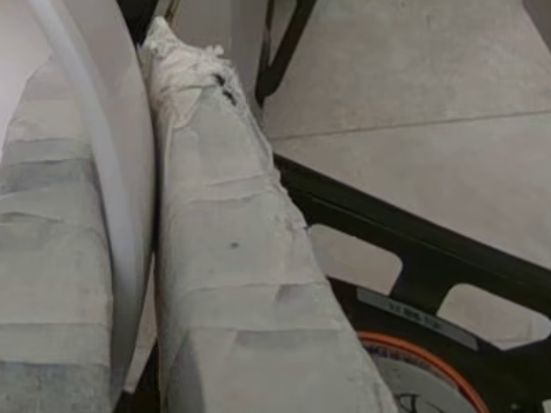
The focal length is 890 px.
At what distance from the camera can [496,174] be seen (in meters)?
1.266

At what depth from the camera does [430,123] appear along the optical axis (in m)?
1.242

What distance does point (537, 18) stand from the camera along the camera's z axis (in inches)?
40.40

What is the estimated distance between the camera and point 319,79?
1228 millimetres

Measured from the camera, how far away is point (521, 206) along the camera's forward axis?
1283mm

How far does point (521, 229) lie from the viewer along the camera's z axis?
1.296m

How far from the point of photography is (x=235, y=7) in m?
0.940
